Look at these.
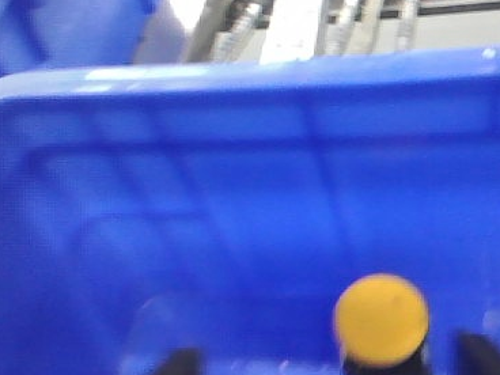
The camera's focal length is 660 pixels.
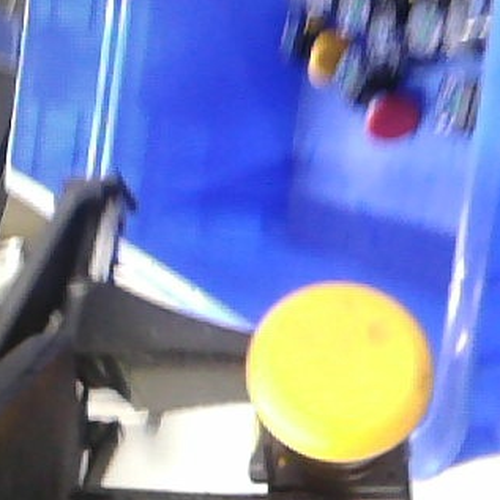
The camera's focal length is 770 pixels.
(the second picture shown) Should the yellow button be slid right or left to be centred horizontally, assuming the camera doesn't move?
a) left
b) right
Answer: a) left
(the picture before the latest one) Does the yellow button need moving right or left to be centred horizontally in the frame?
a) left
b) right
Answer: a) left
